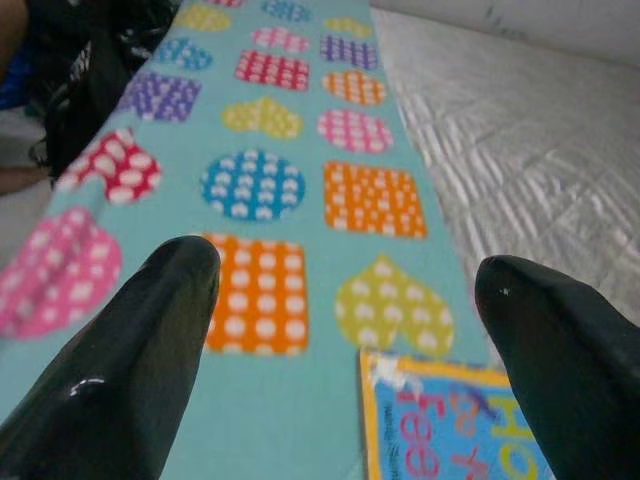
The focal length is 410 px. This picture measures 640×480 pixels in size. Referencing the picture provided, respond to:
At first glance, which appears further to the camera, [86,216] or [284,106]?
[284,106]

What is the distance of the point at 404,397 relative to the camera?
1.106 ft

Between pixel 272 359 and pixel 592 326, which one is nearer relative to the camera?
pixel 592 326

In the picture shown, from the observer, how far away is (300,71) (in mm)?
752

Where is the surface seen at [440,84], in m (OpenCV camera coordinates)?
(0.240, -0.335, 0.871)

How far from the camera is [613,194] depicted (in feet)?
2.282

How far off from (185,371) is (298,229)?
38.5 centimetres

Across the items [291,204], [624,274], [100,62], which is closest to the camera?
[291,204]

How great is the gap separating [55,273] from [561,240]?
1.973 ft

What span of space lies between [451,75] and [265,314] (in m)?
0.784

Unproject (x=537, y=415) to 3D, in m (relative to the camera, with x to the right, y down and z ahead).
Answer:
(0.040, 0.034, 0.078)

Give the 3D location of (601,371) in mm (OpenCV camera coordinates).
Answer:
(40, 19, 61)

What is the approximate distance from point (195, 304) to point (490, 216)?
548 mm

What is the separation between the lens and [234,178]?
501 millimetres

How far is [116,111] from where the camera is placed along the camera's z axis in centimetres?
53.7

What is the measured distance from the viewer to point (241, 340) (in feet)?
1.151

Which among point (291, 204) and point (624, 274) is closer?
point (291, 204)

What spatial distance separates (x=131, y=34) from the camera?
32.34 inches

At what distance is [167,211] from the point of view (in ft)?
1.439

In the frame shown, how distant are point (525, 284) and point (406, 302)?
0.347m

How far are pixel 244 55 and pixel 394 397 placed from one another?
2.165ft

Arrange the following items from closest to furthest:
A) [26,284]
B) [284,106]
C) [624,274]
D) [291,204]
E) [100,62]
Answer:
[26,284]
[291,204]
[624,274]
[284,106]
[100,62]

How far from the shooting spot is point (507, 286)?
0.290ft
